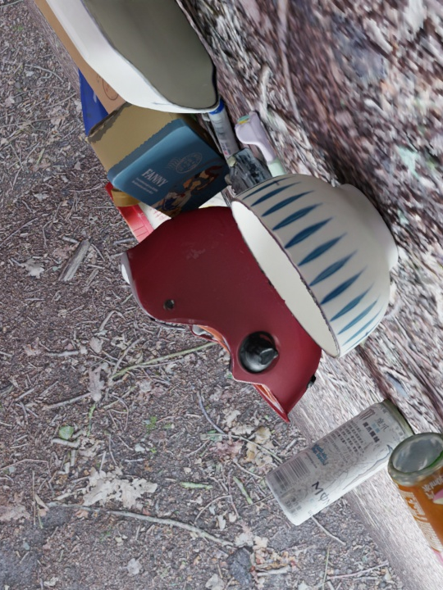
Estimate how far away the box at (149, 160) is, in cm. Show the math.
Opposite edges: (123, 106), (196, 208)
Real span: about 12.0 cm
Apparent span = sqrt((196 - 123)^2 + (208 - 106)^2) = 125 px
Focal length: about 750 px
Depth = focal length * real span / apparent span = 750 * 12.0 / 125 = 72.0 cm
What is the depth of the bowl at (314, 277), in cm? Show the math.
Opposite edges: (259, 183), (367, 338)
Real span: about 11.5 cm
Apparent span = sqrt((367 - 259)^2 + (338 - 183)^2) = 189 px
Depth = focal length * real span / apparent span = 750 * 11.5 / 189 = 45.6 cm
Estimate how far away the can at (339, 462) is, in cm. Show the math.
Opposite edges: (278, 503), (405, 418)
Real span: about 15.2 cm
Apparent span = sqrt((405 - 278)^2 + (503 - 418)^2) = 153 px
Depth = focal length * real span / apparent span = 750 * 15.2 / 153 = 74.5 cm
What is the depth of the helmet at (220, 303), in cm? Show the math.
Opposite edges: (160, 225), (287, 419)
Real span: about 23.6 cm
Apparent span = sqrt((287 - 160)^2 + (419 - 225)^2) = 232 px
Depth = focal length * real span / apparent span = 750 * 23.6 / 232 = 76.3 cm
